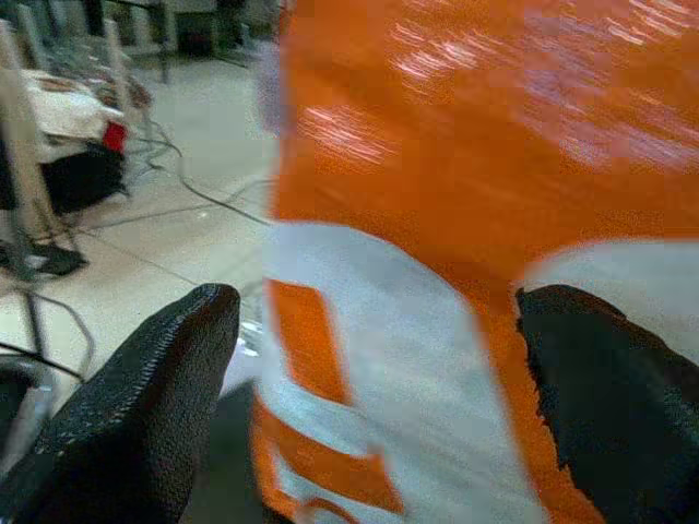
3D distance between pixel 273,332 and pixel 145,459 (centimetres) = 18
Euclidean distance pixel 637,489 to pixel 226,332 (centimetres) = 8
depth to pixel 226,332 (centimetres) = 9
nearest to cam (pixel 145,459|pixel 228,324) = pixel 145,459
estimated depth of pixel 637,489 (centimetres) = 6
